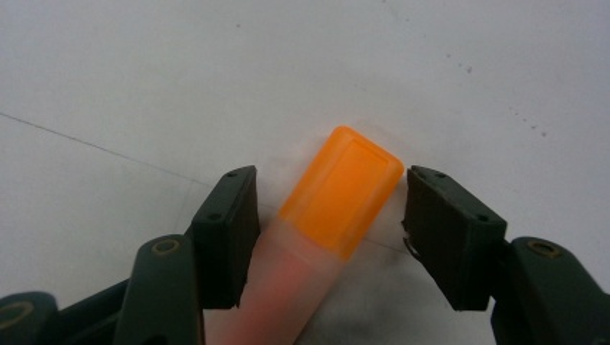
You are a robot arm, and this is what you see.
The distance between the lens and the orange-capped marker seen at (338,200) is 9.2 centimeters.
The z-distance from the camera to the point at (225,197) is 7.3 centimeters.
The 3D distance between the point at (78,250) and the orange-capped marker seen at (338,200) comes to 9.2 centimeters.
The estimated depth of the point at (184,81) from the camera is 11.4 centimeters.
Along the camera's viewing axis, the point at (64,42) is 11.6 centimeters out.
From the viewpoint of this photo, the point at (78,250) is 10.8 centimeters away.
